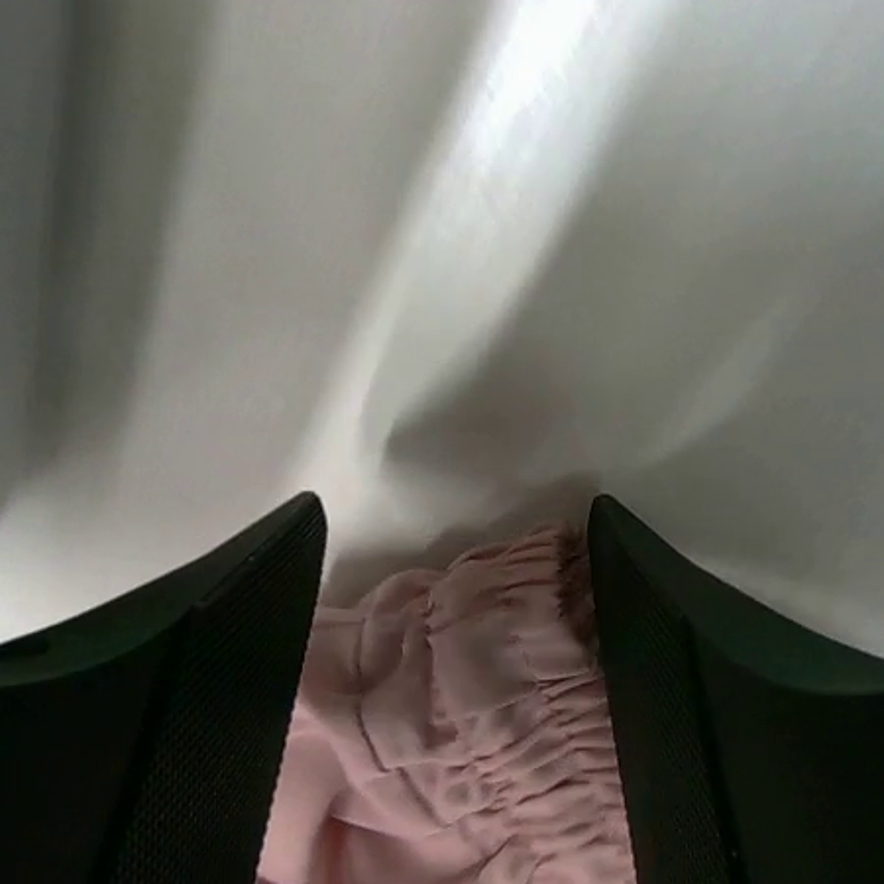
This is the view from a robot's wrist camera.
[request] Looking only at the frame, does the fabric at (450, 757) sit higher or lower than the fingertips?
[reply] lower
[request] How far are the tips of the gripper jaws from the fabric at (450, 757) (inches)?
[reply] roughly 1.9 inches
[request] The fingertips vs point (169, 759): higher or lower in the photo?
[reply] higher
